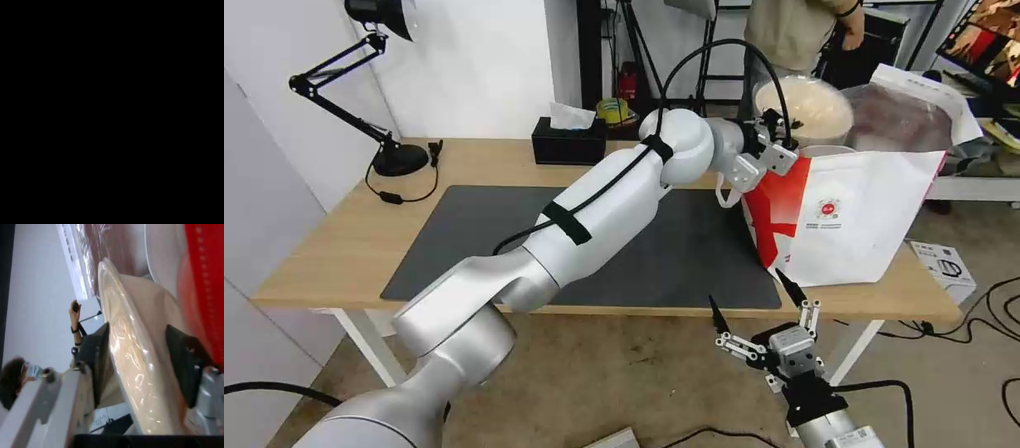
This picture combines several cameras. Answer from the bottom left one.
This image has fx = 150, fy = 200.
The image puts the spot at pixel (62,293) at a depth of 3.66m.
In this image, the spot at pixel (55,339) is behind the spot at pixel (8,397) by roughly 2.51m.
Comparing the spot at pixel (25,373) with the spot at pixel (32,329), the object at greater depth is the spot at pixel (32,329).
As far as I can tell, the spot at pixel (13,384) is 0.98m from the camera.
